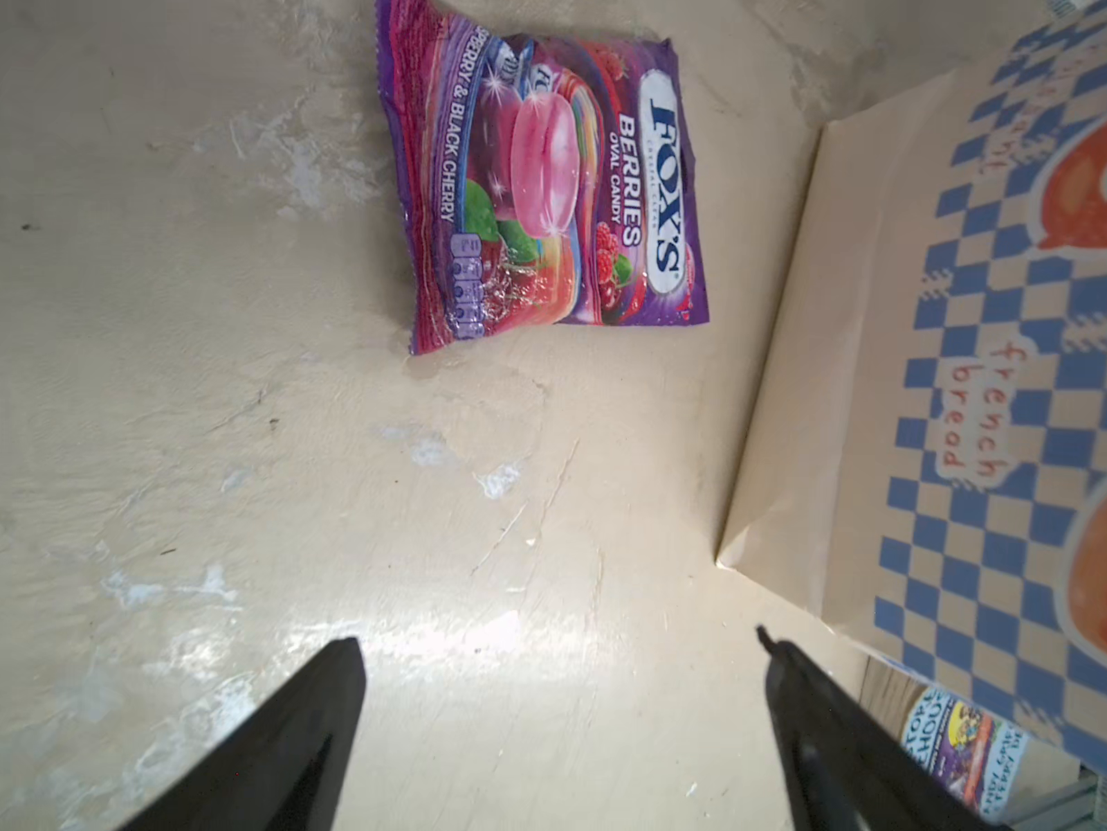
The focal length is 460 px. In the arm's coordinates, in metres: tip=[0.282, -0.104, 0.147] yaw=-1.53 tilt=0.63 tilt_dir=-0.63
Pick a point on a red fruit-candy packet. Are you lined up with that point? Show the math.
Red fruit-candy packet: at (543, 157)
Going straight down, the gripper lands at: (437, 525)
Offset right in the picture ~ 0.033 m
Offset up in the picture ~ 0.144 m
Picture right, in the arm's axes = (cos(yaw), sin(yaw)) = (cos(-1.53), sin(-1.53)) = (0.041, -0.999)
Picture up, in the arm's axes = (-sin(yaw), cos(yaw)) = (0.999, 0.041)
Move = offset right * picture right + offset up * picture up = 0.033 * (0.041, -0.999) + 0.144 * (0.999, 0.041) = (0.145, -0.027) m
New position = tip + move = (0.282, -0.104) + (0.145, -0.027) = (0.427, -0.131) m
Length of the move = sqrt(0.145**2 + (-0.027)**2) = 0.147 m
Lined up (within 0.02 m)? 0.147 >= 0.02, so no
